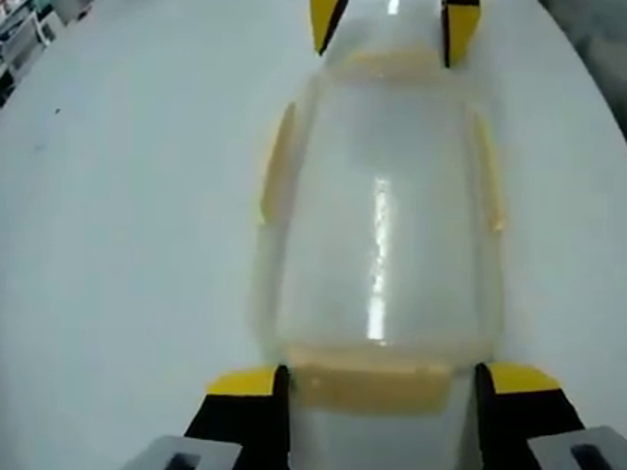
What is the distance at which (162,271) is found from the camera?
164mm

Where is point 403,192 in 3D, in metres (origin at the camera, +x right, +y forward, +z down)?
(0.044, 0.152, -0.021)

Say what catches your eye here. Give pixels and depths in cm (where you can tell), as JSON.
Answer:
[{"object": "end latch", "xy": [373, 386], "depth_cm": 12.0}, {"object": "container", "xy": [379, 232], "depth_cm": 14.7}, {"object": "white table", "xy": [104, 202]}]

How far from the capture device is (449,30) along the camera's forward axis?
0.494 ft

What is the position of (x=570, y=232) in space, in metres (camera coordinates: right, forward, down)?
(0.129, 0.124, 0.001)

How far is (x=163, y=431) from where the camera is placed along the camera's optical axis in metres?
0.13

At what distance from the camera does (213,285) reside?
0.15 m

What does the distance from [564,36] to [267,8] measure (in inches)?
11.72

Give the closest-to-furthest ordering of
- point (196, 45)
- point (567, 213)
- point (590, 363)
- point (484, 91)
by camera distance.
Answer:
point (590, 363) → point (567, 213) → point (484, 91) → point (196, 45)

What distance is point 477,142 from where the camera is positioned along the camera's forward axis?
155 mm

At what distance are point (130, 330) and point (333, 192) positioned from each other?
139 mm

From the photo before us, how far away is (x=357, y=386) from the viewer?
12.1 centimetres

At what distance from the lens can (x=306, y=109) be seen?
0.19 m

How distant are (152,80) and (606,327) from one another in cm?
38.2

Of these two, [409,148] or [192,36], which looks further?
[192,36]

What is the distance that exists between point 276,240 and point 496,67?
19.1 cm

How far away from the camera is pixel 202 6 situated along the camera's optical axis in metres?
0.31

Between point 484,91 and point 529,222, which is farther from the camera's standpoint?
point 484,91
